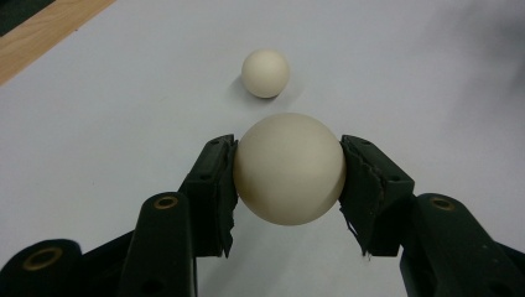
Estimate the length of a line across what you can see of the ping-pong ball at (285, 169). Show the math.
Real span ≈ 3.3 cm
Edge pixels: (234, 169), (344, 169)
Span in the image = 344 - 234 = 110 px
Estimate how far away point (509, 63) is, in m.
0.246
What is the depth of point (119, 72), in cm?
25.7
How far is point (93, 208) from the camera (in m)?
0.200
